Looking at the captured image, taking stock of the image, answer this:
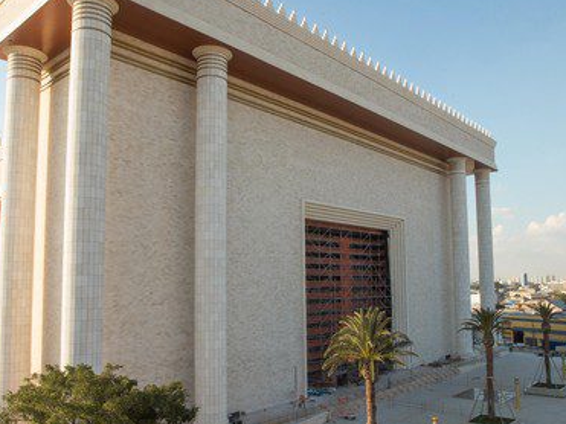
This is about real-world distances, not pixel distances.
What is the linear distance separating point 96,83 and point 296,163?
1503cm

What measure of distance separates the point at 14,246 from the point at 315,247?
763 inches

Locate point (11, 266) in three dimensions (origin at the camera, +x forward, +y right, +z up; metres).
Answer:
(25.38, -13.40, -2.72)

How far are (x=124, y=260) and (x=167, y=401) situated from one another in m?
10.2

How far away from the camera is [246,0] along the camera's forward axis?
28653 millimetres

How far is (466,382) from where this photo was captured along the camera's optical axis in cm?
3928

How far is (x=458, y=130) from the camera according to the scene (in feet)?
160

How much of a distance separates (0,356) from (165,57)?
56.6ft

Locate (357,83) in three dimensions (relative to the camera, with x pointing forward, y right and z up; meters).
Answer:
(36.66, 5.51, 9.35)

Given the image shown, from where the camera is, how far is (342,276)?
128 ft

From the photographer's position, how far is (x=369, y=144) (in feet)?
135

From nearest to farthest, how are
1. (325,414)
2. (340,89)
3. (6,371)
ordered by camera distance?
(6,371) → (325,414) → (340,89)

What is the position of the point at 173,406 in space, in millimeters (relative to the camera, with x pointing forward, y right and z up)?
(15877, -3500, -6248)

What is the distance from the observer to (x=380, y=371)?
39.9 meters

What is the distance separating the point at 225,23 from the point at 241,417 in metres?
21.4

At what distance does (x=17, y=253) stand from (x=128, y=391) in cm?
1355

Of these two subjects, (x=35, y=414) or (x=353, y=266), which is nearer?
(x=35, y=414)

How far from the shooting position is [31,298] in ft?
85.1

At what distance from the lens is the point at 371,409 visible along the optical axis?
18.4 meters

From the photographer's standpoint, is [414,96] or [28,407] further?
[414,96]

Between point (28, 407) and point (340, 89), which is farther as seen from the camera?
point (340, 89)

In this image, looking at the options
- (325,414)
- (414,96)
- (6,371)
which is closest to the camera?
(6,371)

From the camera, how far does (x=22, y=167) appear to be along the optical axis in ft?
86.9
